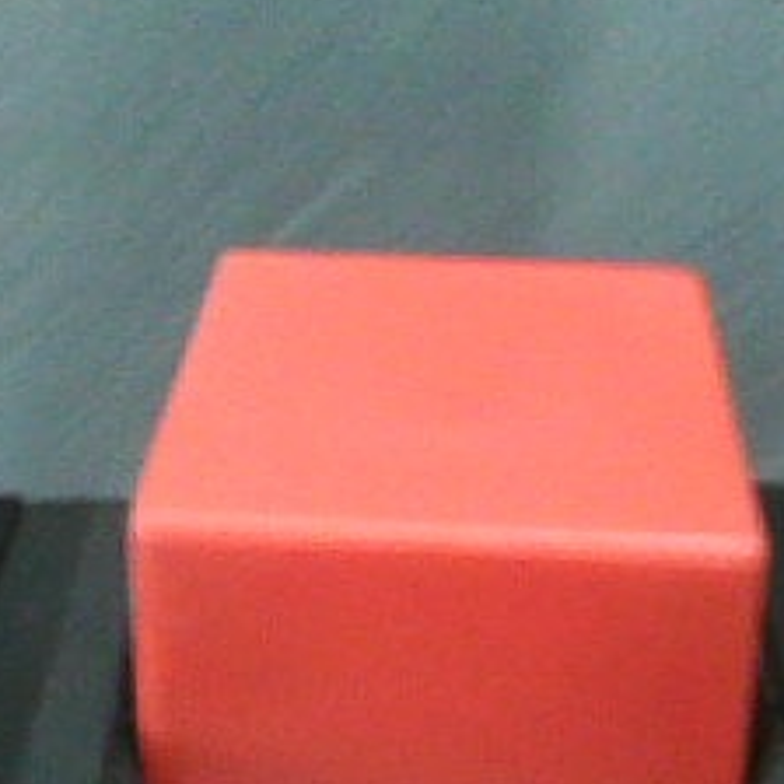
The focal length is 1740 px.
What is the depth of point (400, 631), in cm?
9.5
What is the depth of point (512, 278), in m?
0.123
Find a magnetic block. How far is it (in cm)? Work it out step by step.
Position in the image: (449, 561)
Edges: (137, 624), (756, 647)
Size in the image = √((756 - 137)² + (647 - 624)²) = 619 px
Actual size ≈ 3.4 cm
Distance from the camera = focal length · actual size / size in the image = 1740 · 3.4 / 619 = 9.6 cm
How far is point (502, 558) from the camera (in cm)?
9.3
